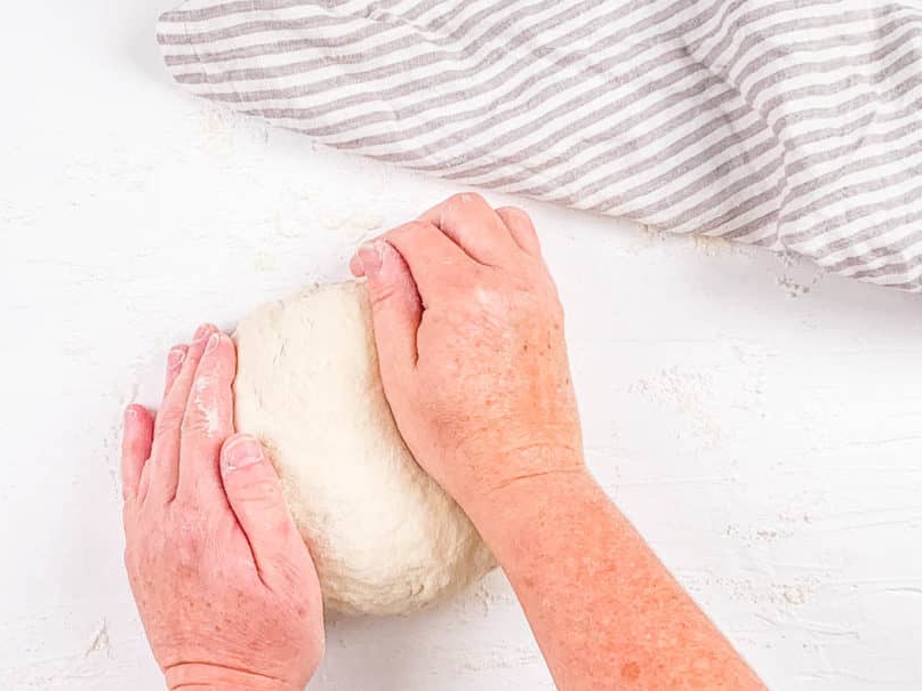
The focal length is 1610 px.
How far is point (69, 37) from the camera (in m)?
0.85
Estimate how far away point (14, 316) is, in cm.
81.9
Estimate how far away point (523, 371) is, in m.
0.74
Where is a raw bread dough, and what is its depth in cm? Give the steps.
Pixel: (347, 458)
Edge pixels: (273, 303), (421, 605)
Size in the image = sqrt((421 - 273)^2 + (605 - 303)^2) = 336 px
Real size: about 15.5 cm
Distance from the camera = focal length * real size / size in the image = 1610 * 15.5 / 336 = 74.3 cm
